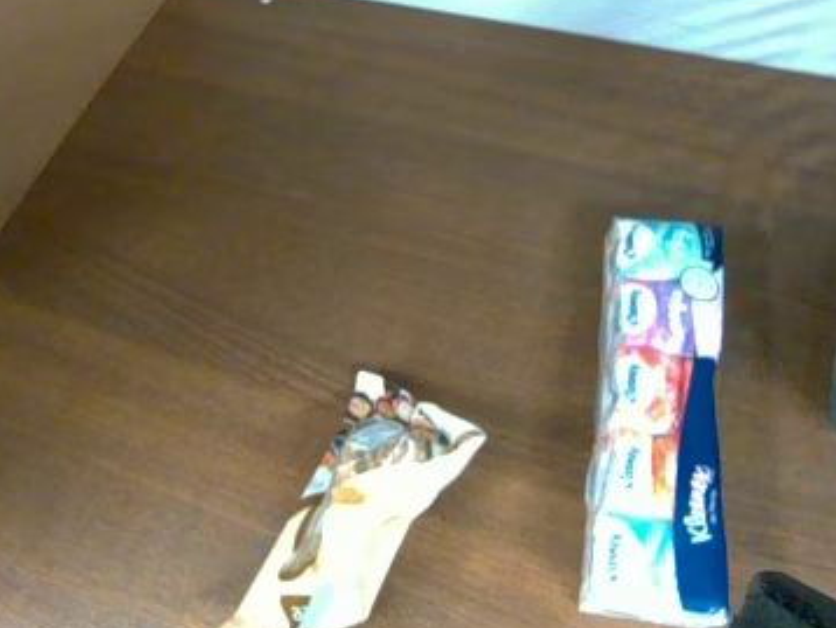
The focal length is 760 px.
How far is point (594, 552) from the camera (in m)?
0.440
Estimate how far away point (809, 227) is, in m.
0.571
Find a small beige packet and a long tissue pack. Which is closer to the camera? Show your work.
Small beige packet: pixel (402, 449), depth ≈ 48.0 cm
Long tissue pack: pixel (657, 528), depth ≈ 43.4 cm
Depths: 43.4 < 48.0
Closer to the camera: long tissue pack
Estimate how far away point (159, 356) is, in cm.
60.4
